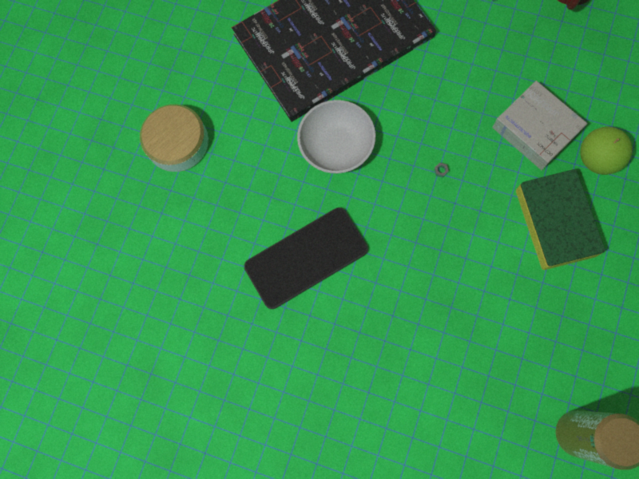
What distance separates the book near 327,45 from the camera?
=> about 0.874 m
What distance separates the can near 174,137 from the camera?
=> about 0.836 m
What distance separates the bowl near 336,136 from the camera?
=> about 0.858 m
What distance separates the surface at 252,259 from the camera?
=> about 0.821 m
